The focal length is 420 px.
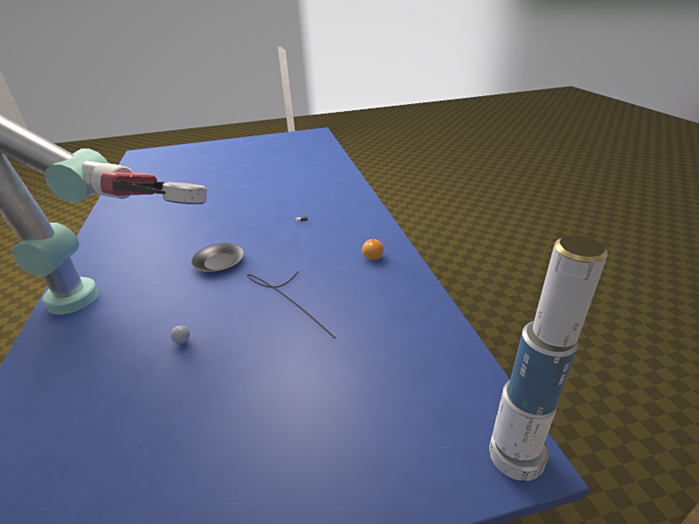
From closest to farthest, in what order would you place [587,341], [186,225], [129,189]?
[129,189] < [186,225] < [587,341]

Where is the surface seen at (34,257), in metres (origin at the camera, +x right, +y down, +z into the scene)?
(-0.712, -0.011, 0.954)

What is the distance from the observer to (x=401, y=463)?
2.250 ft

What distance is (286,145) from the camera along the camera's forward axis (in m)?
2.041

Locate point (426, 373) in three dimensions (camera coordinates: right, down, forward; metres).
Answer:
(0.153, 0.221, 0.838)

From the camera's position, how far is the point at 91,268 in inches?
47.64

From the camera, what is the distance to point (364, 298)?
3.420ft

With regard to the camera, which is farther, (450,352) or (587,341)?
(587,341)

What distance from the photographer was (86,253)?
1280mm

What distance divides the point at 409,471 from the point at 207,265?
782 millimetres

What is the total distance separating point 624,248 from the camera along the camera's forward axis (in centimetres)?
247.5

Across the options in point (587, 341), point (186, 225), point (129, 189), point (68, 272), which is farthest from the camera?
point (587, 341)

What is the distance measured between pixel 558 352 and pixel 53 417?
874 mm

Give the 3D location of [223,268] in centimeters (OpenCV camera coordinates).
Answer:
(-34.5, 1.8, 115.3)

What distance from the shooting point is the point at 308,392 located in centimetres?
81.2

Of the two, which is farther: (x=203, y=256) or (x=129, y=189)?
(x=203, y=256)

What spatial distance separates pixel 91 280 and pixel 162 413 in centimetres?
50.5

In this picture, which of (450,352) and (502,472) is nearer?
(502,472)

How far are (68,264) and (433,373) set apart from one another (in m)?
0.893

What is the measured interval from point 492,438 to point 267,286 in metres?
0.645

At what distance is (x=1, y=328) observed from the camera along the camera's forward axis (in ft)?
6.980

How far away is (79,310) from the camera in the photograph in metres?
1.050

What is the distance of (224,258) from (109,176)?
415mm
